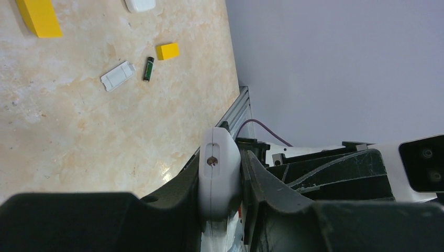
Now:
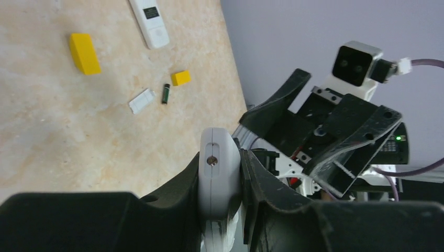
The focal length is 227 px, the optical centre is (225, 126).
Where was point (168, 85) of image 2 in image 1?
[151, 59]
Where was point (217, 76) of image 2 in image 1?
[210, 52]
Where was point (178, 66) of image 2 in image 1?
[165, 36]
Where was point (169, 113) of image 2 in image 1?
[151, 92]
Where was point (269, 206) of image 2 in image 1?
on the gripper
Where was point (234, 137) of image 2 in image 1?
[224, 120]
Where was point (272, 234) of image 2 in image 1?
on the gripper
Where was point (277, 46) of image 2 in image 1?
[278, 23]
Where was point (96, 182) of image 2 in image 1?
[55, 172]
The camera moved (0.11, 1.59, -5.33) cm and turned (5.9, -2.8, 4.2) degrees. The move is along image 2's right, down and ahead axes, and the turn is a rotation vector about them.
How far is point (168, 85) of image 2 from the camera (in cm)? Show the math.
Same point in image 1: (151, 59)
Lens distortion: small
Without the rotation = (151, 59) rotated by (-5.9, 2.8, -4.2) degrees = (161, 89)
Shift in x = 161 − 168 = -7 px, too small to triangulate
Estimated depth ≈ 45.9 cm
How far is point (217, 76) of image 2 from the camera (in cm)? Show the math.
Same point in image 1: (210, 52)
Lens distortion: small
Without the rotation = (210, 52) rotated by (-5.9, 2.8, -4.2) degrees = (217, 78)
Shift in y = 78 − 76 = 2 px, too small to triangulate
Estimated depth ≈ 65.1 cm
